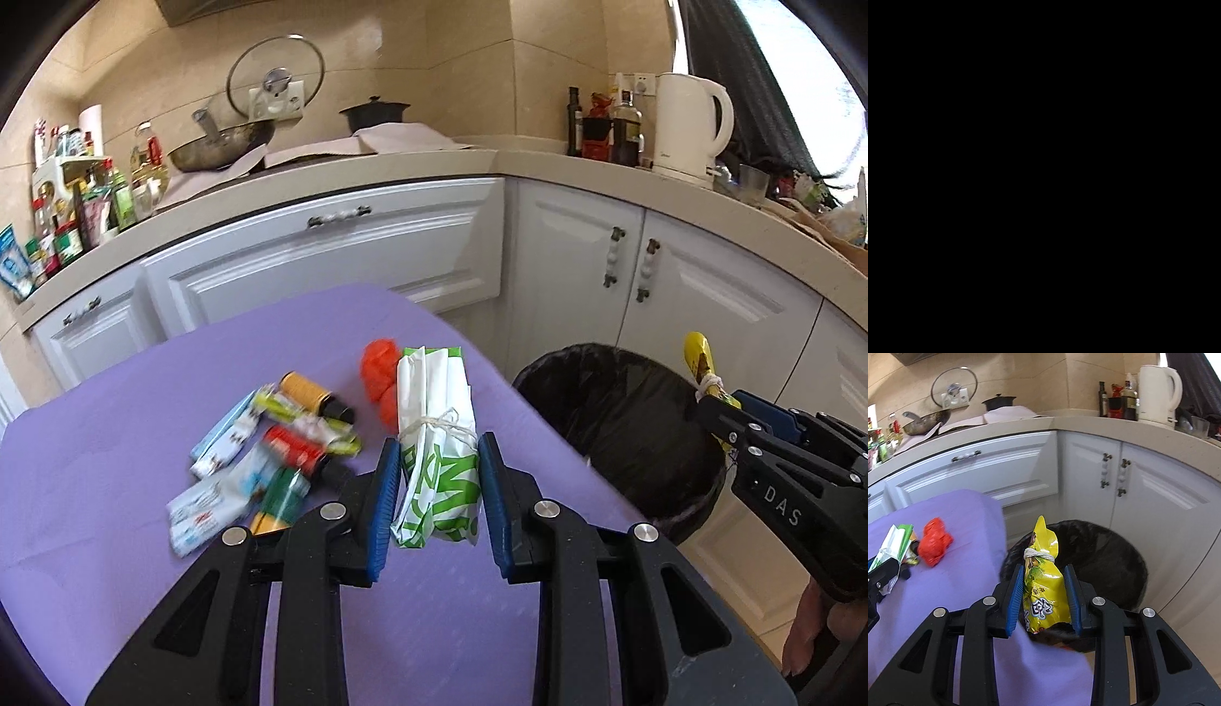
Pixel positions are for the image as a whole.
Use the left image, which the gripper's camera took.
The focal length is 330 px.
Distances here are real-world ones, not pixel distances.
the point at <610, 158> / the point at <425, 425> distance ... 102.2cm.
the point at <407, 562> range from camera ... 15.5cm.
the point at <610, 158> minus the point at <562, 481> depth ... 55.5cm.
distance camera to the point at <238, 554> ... 5.6cm.
